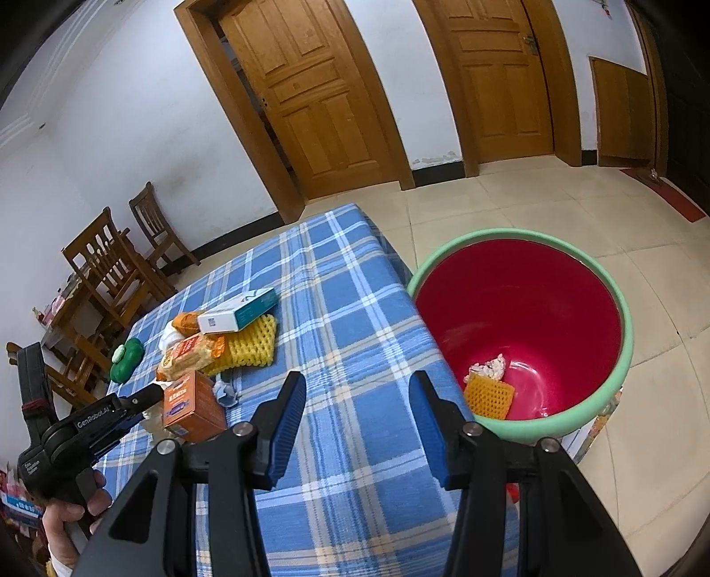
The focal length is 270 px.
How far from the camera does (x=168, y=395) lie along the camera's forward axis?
0.203m

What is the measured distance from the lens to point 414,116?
131.3 cm

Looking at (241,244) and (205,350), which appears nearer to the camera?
(205,350)

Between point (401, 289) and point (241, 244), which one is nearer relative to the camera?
point (401, 289)

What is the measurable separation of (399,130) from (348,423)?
1705 millimetres

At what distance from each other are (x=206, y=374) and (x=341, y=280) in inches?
6.90

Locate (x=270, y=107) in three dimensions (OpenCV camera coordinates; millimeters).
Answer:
(-642, -1496, 1547)

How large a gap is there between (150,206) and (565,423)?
2653 mm

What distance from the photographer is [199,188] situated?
5.636ft

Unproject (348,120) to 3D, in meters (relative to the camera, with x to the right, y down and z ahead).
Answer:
(-0.053, -1.304, 1.564)

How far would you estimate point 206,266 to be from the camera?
207.0 cm

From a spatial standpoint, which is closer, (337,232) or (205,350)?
(205,350)

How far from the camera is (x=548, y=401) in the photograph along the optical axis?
336mm

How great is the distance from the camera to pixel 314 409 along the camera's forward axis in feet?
0.650

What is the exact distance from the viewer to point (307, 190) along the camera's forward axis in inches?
81.06

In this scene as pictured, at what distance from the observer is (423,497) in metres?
0.128

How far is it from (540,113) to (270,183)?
211.9 cm
